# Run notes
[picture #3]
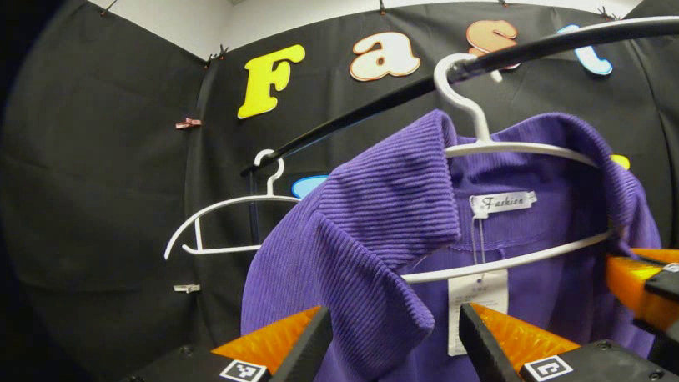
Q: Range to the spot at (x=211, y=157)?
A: 94.8 cm.
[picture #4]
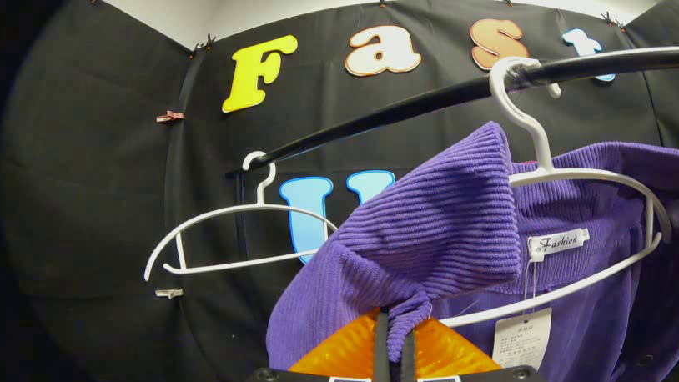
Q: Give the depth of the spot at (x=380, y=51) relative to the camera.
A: 70.9 cm.
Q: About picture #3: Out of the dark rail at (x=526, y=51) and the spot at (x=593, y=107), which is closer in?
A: The dark rail at (x=526, y=51).
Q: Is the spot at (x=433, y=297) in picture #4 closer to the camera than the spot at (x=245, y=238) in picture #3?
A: Yes.
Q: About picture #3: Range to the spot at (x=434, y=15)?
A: 73.5 cm.
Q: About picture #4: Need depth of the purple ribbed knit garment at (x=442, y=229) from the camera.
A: 10.6 cm.
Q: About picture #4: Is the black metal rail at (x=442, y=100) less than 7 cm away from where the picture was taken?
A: No.
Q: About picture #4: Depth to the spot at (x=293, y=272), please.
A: 71.0 cm.
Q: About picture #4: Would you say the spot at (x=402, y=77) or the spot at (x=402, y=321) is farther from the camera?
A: The spot at (x=402, y=77).
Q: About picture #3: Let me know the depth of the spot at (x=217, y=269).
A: 88.3 cm.
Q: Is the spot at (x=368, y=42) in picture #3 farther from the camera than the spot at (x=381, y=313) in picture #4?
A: Yes.
